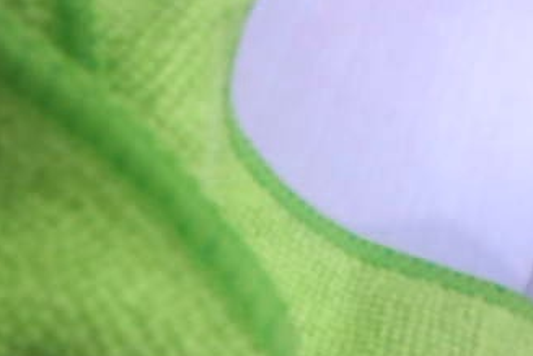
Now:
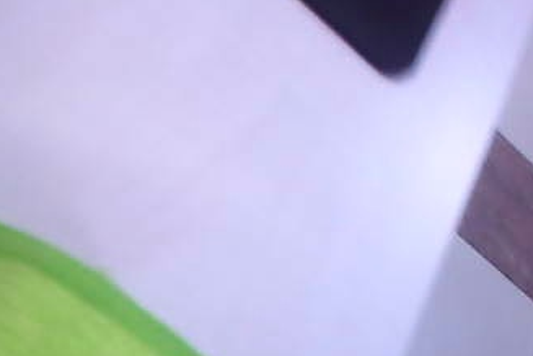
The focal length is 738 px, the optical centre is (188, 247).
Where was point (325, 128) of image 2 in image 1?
out of view
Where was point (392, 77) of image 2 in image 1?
out of view
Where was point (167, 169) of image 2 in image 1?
out of view
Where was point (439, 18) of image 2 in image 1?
out of view
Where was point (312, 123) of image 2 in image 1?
out of view
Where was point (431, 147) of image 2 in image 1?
out of view
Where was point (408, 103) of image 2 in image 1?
out of view
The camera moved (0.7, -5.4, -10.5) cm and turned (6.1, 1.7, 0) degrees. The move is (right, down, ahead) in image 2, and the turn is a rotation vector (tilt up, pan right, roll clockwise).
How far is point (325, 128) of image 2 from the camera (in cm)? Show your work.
Same point in image 1: out of view, so can't triangulate
Depth by eye ~ 28.5 cm
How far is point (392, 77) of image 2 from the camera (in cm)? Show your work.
Same point in image 1: out of view, so can't triangulate
Depth by eye ~ 31.0 cm
